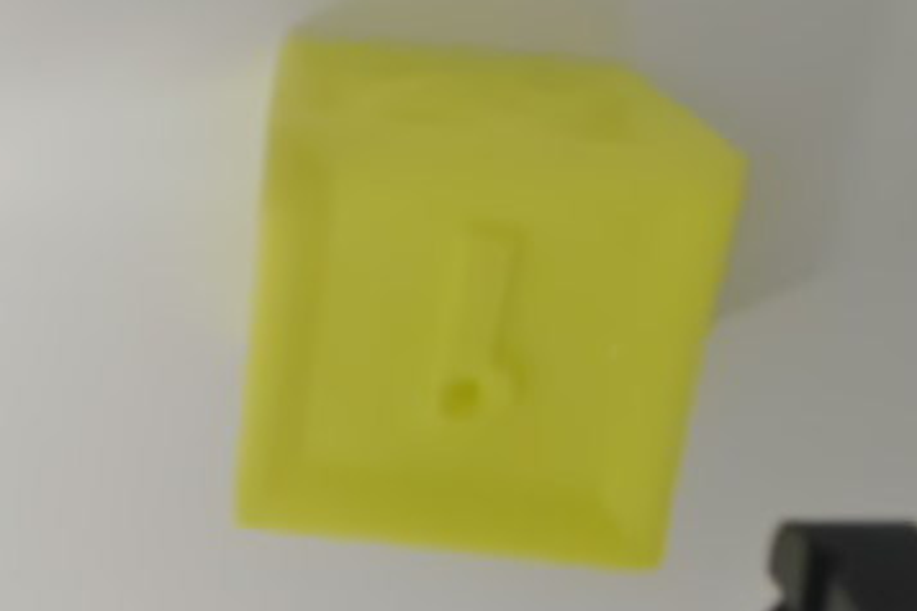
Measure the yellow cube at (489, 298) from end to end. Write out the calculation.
True size ~ 6.8 cm
Endpoints: (463, 547), (516, 57)
Apparent size = sqrt((516 - 463)**2 + (547 - 57)**2) = 493 px
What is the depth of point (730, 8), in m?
0.19
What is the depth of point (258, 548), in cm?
21.7
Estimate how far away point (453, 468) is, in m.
0.15
